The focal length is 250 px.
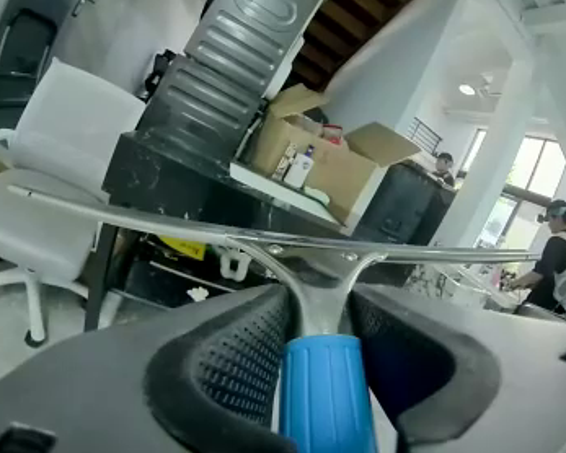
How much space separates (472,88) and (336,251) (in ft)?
11.366

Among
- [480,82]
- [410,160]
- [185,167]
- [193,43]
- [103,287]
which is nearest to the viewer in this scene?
[185,167]

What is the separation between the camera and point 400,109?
142.3cm

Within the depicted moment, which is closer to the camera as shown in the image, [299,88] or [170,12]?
[299,88]

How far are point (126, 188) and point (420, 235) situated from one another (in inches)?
83.49

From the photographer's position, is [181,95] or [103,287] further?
[181,95]

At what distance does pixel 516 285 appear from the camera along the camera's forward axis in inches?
59.11

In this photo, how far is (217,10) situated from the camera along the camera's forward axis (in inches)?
37.98

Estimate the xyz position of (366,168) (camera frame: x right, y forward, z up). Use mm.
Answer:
(433, 1208, 294)

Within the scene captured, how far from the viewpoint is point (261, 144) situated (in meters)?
1.224

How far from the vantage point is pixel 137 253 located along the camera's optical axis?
1033mm

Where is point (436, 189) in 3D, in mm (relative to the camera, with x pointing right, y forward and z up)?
(1327, 1879, 273)

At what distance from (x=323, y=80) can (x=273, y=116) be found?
2134 mm

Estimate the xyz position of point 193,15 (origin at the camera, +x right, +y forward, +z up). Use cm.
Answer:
(-178.9, 335.2, 368.6)

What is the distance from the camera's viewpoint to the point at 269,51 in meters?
1.120

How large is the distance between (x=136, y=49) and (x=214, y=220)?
3759 millimetres

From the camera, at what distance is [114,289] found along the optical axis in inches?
33.50

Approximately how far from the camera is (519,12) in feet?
3.076

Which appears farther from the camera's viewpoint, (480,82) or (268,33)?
(480,82)

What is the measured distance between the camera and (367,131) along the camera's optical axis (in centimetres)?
157.5

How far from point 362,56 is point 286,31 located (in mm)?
1735

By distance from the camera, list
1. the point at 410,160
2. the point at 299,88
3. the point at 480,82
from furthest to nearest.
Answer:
the point at 480,82 → the point at 410,160 → the point at 299,88

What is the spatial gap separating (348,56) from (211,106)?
1.937 m
